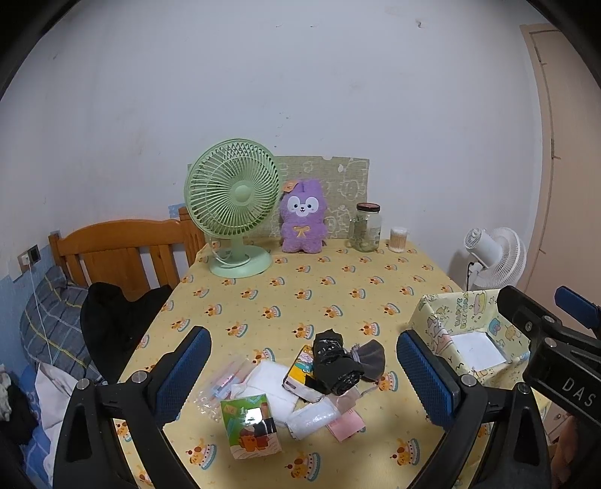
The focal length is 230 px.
Estimate the distance between the camera and the spot at (241, 160). 421 millimeters.
For the spot at (184, 307) and the spot at (294, 241), whose distance to the camera is larger? The spot at (294, 241).
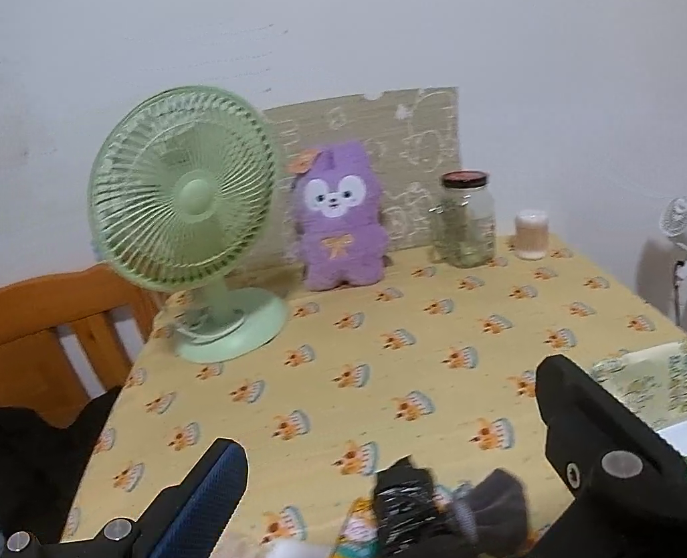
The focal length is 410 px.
Estimate the distance between the camera and the spot at (683, 417). 237 millimeters.
For the spot at (228, 461) and the spot at (604, 80), whose distance to the camera is larger? The spot at (604, 80).
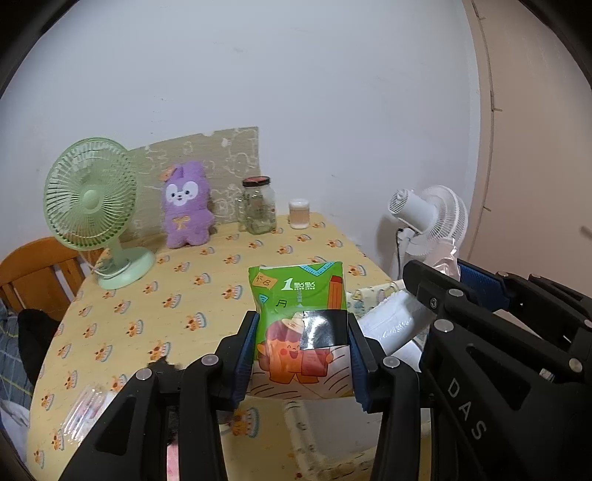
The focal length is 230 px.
Estimate the distance between the camera and the spot at (200, 372). 65 millimeters.
For the spot at (265, 91) and the spot at (182, 362), whose distance to the camera is larger? The spot at (265, 91).
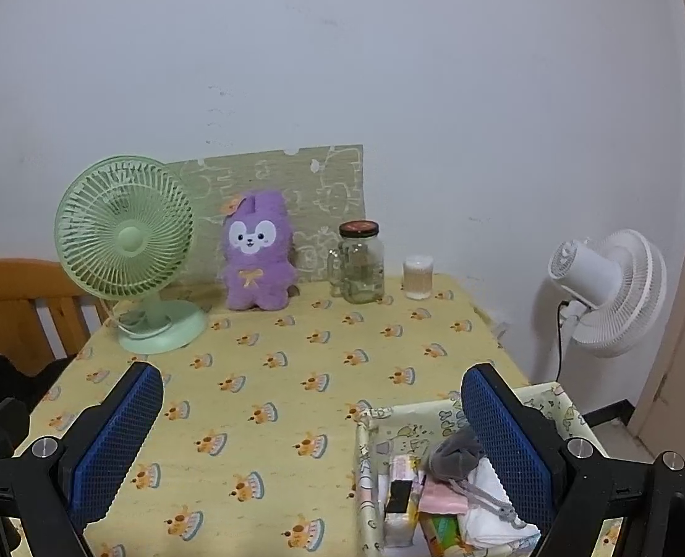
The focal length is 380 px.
Estimate the distance between the camera and the spot at (536, 210). 793 millimeters.
For the spot at (65, 311) and the spot at (246, 395), whose distance to the camera is larger? The spot at (65, 311).
